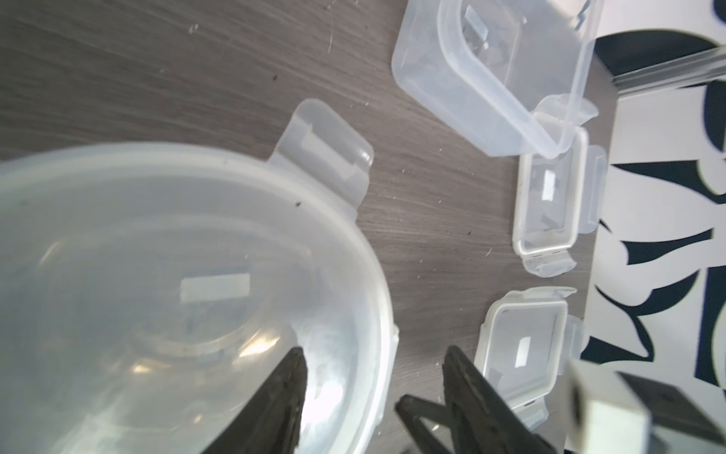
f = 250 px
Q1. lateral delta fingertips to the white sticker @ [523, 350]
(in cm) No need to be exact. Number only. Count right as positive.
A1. +22

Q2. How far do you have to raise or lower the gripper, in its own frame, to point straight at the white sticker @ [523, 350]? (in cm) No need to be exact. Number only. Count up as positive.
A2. -23

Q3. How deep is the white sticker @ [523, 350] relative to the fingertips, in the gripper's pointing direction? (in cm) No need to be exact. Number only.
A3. 18

